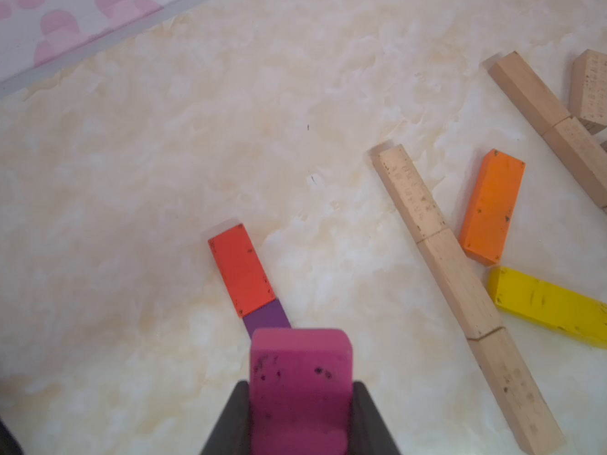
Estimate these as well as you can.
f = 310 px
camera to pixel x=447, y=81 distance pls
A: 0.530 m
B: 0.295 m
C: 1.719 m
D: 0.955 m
B
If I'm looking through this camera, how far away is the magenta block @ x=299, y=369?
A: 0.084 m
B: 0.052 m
A
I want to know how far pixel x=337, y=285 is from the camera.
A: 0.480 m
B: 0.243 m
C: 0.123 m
B
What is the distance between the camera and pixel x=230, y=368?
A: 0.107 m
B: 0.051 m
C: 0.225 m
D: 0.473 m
C
